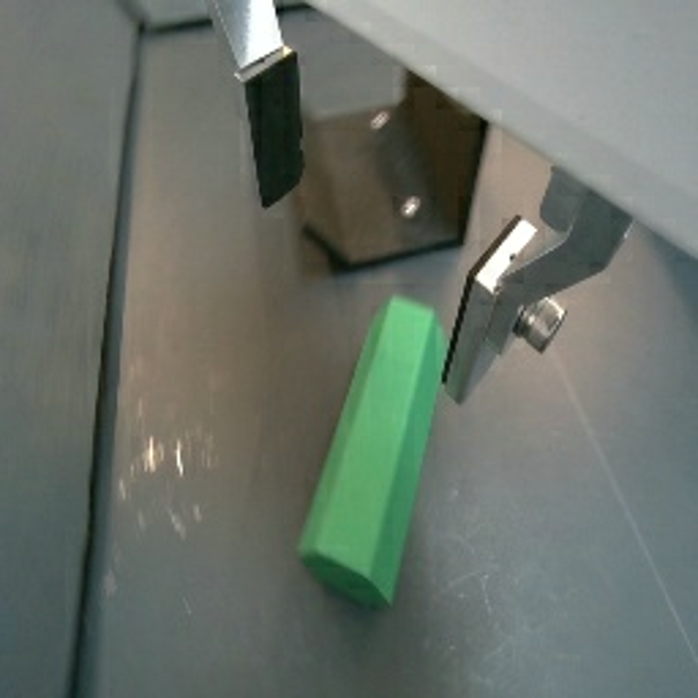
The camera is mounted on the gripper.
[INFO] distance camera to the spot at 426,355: 20cm
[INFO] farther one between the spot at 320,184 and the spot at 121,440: the spot at 320,184
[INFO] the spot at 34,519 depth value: 18cm
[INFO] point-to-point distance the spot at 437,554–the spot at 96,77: 36cm
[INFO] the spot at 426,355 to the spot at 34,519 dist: 18cm
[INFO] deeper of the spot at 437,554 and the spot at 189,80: the spot at 189,80
